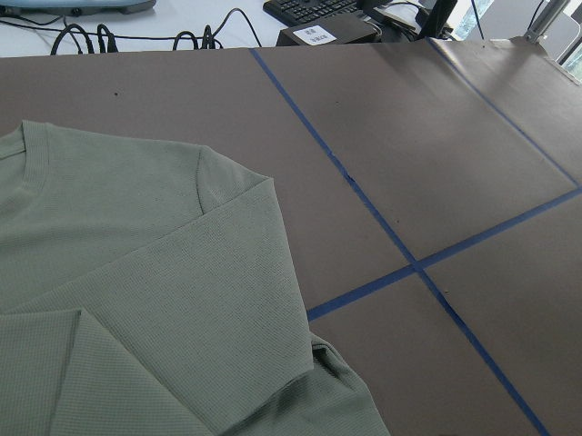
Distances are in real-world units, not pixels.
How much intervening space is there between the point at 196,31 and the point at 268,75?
0.955ft

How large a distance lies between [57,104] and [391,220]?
383mm

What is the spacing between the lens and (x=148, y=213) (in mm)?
394

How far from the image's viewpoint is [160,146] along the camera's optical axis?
44.8 centimetres

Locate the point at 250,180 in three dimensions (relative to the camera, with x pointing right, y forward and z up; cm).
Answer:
(-4.4, 45.8, 4.4)

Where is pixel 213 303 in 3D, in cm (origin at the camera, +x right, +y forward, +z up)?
(-6.6, 35.6, -7.0)

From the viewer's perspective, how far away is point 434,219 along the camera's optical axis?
20.08 inches

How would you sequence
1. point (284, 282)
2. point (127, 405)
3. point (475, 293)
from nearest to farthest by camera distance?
point (127, 405)
point (284, 282)
point (475, 293)

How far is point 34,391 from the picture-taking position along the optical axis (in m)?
0.28

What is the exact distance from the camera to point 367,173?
52.6 centimetres

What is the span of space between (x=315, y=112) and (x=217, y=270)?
0.29 meters

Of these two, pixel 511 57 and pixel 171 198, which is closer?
pixel 171 198

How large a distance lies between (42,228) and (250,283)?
0.590 ft

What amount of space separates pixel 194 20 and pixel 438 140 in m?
0.52

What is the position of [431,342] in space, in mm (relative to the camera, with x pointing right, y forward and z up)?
(132, 398, -116)

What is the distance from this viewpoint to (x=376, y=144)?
56.8 centimetres

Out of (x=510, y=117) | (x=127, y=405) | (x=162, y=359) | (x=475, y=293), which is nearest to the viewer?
(x=127, y=405)

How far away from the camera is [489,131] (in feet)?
2.25

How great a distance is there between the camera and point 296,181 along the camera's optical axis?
1.573ft

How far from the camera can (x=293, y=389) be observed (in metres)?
0.33

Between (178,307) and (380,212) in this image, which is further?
(380,212)

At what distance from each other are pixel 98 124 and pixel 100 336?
234mm

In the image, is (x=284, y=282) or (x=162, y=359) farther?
(x=284, y=282)
